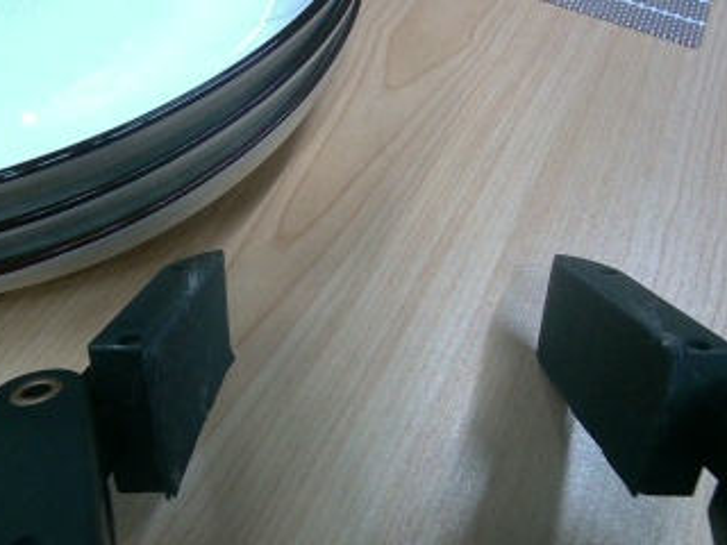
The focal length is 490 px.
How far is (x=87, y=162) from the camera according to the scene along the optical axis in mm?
70

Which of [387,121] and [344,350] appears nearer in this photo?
[344,350]

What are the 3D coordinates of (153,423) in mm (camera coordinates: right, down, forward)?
(-27, 19, 62)

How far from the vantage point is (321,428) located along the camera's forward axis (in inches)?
3.81

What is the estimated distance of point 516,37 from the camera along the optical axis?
15.6 cm

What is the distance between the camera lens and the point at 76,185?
73 mm

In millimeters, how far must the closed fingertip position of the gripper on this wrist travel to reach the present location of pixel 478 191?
36

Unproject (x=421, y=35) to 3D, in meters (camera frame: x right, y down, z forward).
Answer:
(0.018, -0.074, 0.154)

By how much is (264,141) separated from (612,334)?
0.223 ft

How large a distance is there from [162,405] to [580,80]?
0.14 meters

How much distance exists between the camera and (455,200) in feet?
0.41

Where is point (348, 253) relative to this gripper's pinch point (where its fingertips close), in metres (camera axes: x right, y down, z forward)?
(-0.008, -0.007, 0.004)

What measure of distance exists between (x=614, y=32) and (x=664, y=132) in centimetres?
4.2

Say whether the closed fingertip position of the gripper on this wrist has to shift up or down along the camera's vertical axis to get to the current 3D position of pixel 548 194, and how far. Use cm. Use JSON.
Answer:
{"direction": "up", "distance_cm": 2.2}

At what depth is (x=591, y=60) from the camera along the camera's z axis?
15.2 centimetres

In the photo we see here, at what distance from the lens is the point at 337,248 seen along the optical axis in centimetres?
11.6

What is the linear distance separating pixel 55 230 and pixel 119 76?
0.07 meters

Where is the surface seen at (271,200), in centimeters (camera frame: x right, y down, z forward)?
(-2.3, -1.8, 12.2)

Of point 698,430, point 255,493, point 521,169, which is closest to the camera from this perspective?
point 698,430

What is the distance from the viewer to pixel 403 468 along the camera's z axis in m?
0.09

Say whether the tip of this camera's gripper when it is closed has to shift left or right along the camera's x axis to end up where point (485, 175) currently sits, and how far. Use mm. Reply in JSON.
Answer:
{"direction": "right", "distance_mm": 26}

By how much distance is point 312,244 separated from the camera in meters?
0.12

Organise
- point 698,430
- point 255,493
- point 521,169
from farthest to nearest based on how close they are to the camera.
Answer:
point 521,169, point 255,493, point 698,430

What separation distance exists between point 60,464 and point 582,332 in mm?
75

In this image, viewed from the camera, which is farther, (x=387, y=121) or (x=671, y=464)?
(x=387, y=121)

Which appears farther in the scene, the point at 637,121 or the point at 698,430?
the point at 637,121

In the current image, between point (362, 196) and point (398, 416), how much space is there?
5.5cm
